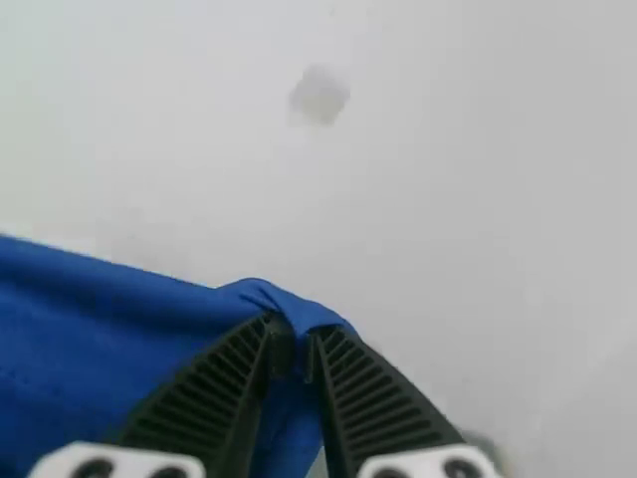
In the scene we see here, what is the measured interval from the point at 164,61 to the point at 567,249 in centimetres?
53.0

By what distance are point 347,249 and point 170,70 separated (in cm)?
30.6

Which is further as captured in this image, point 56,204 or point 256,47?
point 56,204

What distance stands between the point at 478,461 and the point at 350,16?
53.0 cm

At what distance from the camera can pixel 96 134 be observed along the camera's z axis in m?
0.54

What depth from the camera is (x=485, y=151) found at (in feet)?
1.80

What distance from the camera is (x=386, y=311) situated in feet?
2.05

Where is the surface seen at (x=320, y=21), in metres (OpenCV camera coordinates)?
(-0.009, -0.248, 0.512)

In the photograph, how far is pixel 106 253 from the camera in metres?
0.60

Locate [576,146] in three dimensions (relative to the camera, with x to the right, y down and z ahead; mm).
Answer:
(292, -109, 530)

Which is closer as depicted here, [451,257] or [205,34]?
[205,34]

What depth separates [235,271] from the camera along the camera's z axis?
621 millimetres

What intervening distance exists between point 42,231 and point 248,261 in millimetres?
267

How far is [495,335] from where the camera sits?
593 millimetres

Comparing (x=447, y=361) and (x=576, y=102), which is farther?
(x=447, y=361)

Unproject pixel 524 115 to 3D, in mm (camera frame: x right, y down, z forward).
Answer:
(231, -147, 532)

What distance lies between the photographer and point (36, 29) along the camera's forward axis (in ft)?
1.60

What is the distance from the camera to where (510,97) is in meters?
0.53

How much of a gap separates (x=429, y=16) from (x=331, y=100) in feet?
0.47

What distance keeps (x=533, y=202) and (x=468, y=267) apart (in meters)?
0.11

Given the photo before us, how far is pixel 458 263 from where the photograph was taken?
58.5cm
